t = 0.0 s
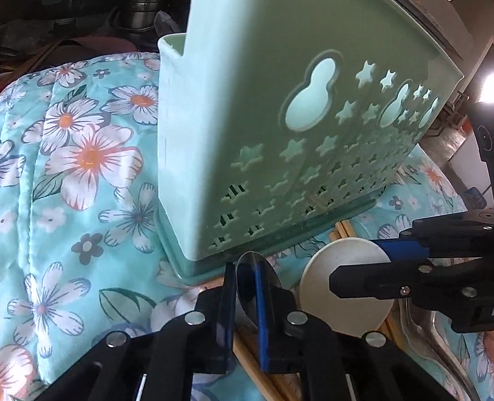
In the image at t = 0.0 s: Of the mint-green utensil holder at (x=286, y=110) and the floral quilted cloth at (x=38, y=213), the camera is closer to the mint-green utensil holder.
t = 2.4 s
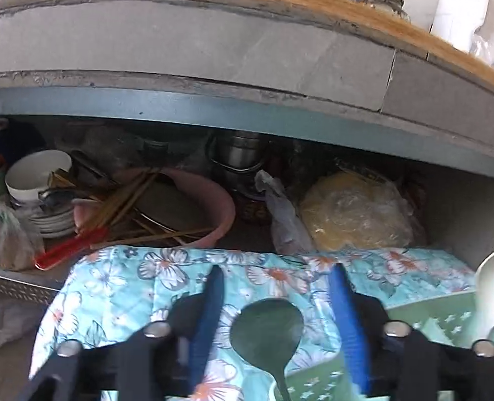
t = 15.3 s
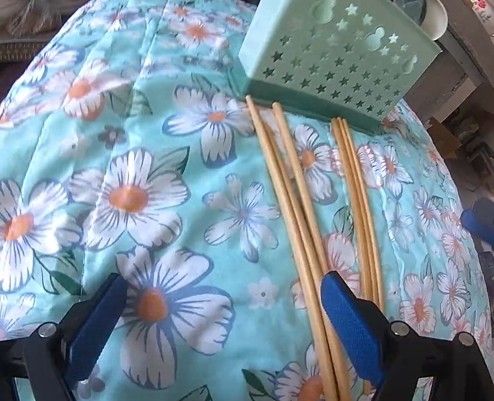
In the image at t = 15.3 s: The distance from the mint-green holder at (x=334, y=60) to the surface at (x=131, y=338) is 0.244 m.
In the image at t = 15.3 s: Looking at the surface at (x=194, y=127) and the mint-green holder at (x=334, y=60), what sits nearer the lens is the surface at (x=194, y=127).
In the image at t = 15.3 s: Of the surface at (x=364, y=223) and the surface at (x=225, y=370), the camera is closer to the surface at (x=225, y=370).
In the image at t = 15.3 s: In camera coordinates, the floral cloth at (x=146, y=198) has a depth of 0.133 m.
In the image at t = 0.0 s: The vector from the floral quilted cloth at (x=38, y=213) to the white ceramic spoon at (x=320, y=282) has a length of 0.166 m.
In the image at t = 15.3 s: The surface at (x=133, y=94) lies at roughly 0.157 m from the camera.
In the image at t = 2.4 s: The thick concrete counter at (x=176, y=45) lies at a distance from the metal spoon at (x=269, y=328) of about 0.190 m.
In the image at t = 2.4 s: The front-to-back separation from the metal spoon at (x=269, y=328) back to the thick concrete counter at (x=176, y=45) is 0.065 m.
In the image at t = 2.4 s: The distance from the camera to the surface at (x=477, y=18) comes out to 0.424 m.
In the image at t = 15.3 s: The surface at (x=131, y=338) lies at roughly 0.094 m from the camera.
